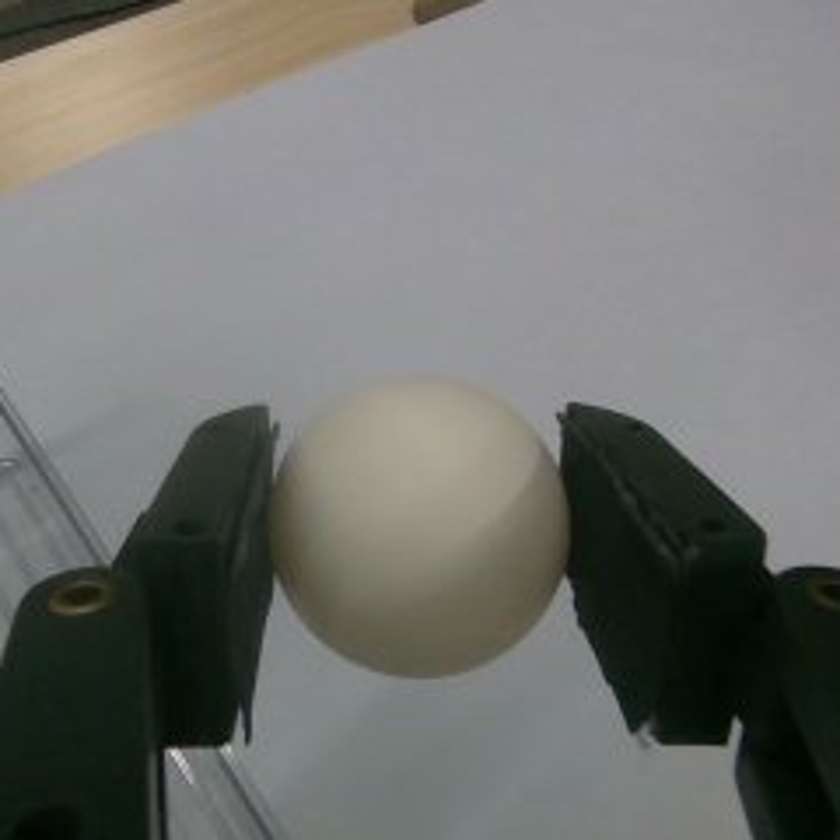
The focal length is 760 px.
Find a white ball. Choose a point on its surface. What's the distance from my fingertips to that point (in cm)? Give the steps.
Where the fingertips would meet: pixel (408, 470), depth: about 11.4 cm
White ball: pixel (418, 498), depth: about 8.1 cm
Ahead = object depth - fingertip depth = 8.1 - 11.4 = -3.3 cm
Right of the fingertips: about -0.2 cm
Down from the fingertips: about 0.1 cm
Distance = sqrt(ahead^2 + right^2 + down^2) = sqrt((-3.3)^2 + (-0.2)^2 + 0.1^2) = 3.3 cm
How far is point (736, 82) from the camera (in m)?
0.392
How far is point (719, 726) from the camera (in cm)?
7.5
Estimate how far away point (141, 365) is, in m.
0.273
